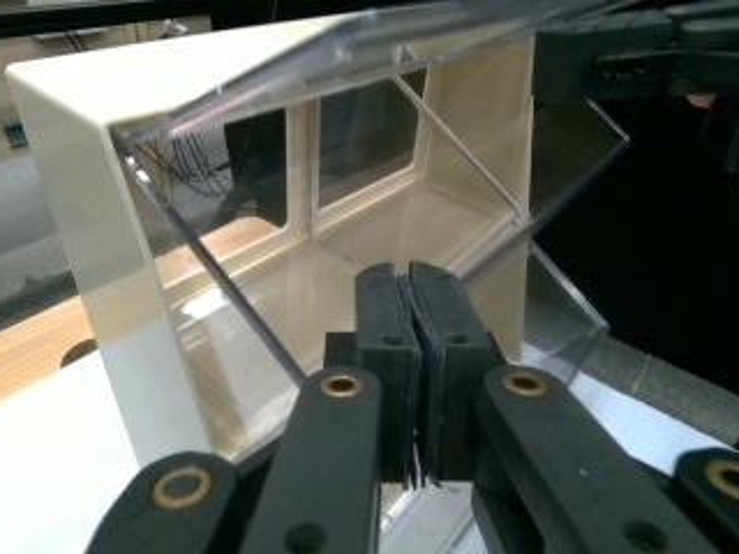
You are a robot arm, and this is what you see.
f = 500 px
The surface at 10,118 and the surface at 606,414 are 134.5 centimeters apart.
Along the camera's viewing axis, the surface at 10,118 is 112.7 centimeters out.
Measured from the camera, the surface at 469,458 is 8.3 centimeters away.
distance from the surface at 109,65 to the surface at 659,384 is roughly 127.3 centimeters
